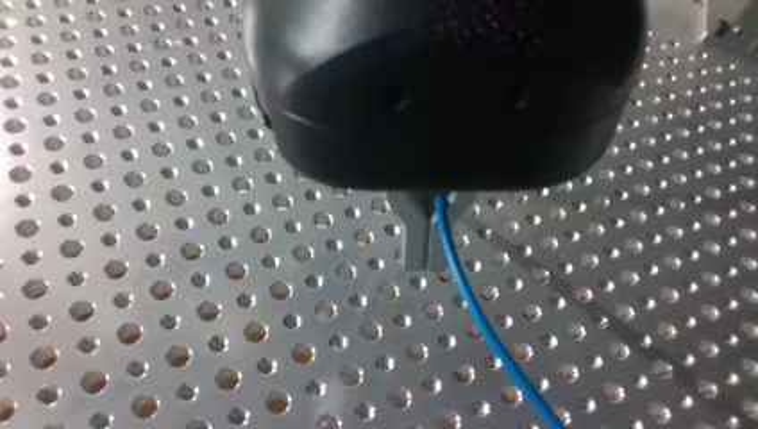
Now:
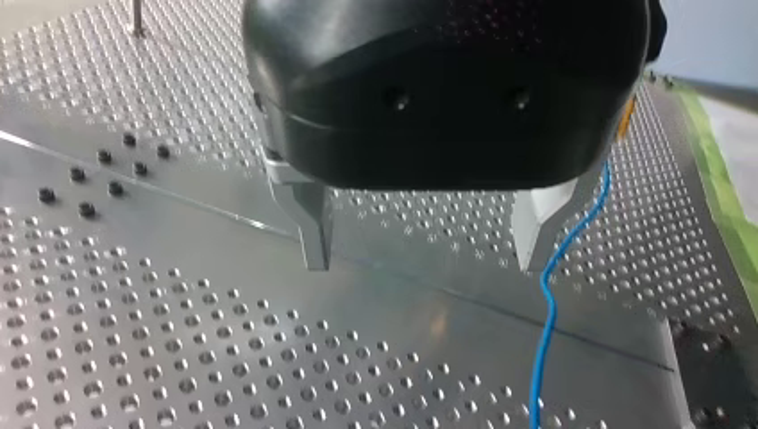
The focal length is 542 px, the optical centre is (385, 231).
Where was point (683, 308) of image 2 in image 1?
out of view
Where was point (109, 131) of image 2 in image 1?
out of view
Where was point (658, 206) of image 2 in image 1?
out of view
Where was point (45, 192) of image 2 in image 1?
out of view
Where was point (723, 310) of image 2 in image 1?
out of view
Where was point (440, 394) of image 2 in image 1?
out of view
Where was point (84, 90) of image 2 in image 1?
out of view
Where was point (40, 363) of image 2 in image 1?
out of view
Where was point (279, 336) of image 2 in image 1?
out of view
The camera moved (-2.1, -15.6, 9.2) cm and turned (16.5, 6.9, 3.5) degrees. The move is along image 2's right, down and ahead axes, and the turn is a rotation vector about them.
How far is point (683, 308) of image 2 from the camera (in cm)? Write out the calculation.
In image 1: out of view, so can't triangulate
Estimated depth ≈ 43.8 cm
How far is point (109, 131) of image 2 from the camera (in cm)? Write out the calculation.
In image 1: out of view, so can't triangulate
Estimated depth ≈ 44.6 cm
